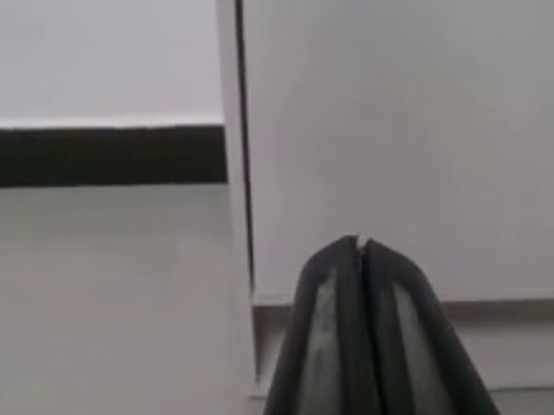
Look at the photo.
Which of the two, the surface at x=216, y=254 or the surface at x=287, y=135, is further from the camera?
the surface at x=216, y=254
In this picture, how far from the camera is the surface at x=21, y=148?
0.868 m
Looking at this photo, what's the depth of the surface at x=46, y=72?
0.827 m
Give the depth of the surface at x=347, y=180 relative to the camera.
0.548 m
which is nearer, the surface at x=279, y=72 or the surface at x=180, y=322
the surface at x=279, y=72
